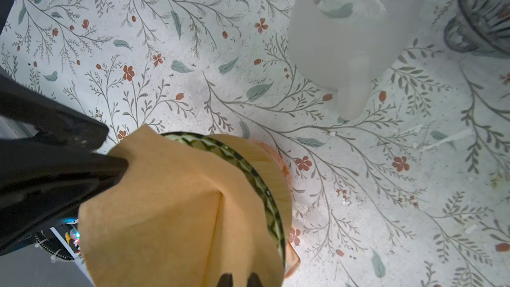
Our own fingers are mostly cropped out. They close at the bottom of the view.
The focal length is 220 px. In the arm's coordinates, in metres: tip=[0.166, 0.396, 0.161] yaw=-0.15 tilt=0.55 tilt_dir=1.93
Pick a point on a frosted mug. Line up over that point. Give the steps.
Frosted mug: at (355, 13)
Going straight down, the gripper lands at: (240, 281)
Gap right in the picture ≈ 0.077 m
Gap up in the picture ≈ 0.188 m
Picture right, in the arm's axes = (cos(yaw), sin(yaw)) = (cos(-0.15), sin(-0.15)) = (0.989, -0.149)
Picture up, in the arm's axes = (-sin(yaw), cos(yaw)) = (0.149, 0.989)
Move = gap right × picture right + gap up × picture up = 0.077 × (0.989, -0.149) + 0.188 × (0.149, 0.989) = (0.104, 0.174) m
Goal = tip + move = (0.166, 0.396) + (0.104, 0.174) = (0.270, 0.570) m
Distance to move = √(0.104² + 0.174²) = 0.203 m
Lined up before the move (within 0.02 m)? 0.203 ≥ 0.02, so no
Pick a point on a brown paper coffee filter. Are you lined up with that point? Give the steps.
Brown paper coffee filter: at (159, 269)
Going straight down, the gripper lands at: (240, 281)
Gap right in the picture ≈ -0.046 m
Gap up in the picture ≈ -0.003 m
Picture right, in the arm's axes = (cos(yaw), sin(yaw)) = (cos(-0.15), sin(-0.15)) = (0.989, -0.149)
Picture up, in the arm's axes = (-sin(yaw), cos(yaw)) = (0.149, 0.989)
Move = gap right × picture right + gap up × picture up = -0.046 × (0.989, -0.149) + (-0.003) × (0.149, 0.989) = (-0.046, 0.004) m
Goal = tip + move = (0.166, 0.396) + (-0.046, 0.004) = (0.120, 0.400) m
Distance to move = √((-0.046)² + 0.004²) = 0.046 m
Lined up (within 0.02 m)? 0.046 ≥ 0.02, so no
